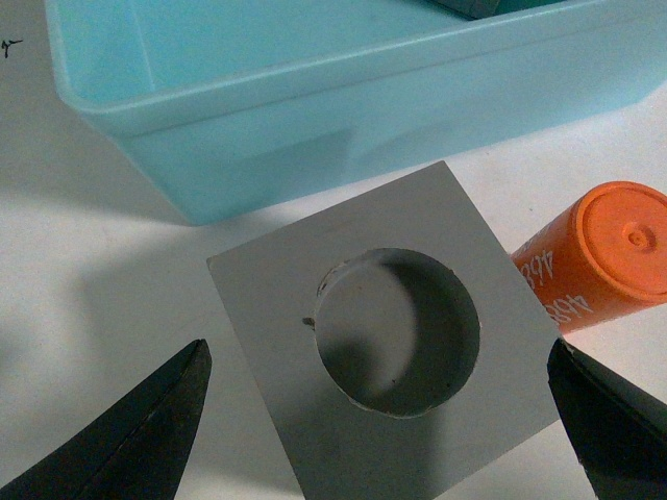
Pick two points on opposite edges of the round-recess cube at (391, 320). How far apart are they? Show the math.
Actual size ≈ 8.7 cm
Edge pixels: (342, 203), (459, 480)
Size in the image = √((459 − 342)² + (480 − 203)²) = 301 px
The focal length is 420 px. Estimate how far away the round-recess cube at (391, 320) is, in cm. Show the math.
Depth = focal length × actual size ÷ size in the image = 420 × 8.7 ÷ 301 = 12.1 cm
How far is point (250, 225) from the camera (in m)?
0.219
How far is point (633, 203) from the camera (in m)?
0.145
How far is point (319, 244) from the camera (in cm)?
13.2
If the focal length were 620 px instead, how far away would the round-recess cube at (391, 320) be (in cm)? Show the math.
Depth = focal length × actual size ÷ size in the image = 620 × 8.7 ÷ 301 = 17.9 cm
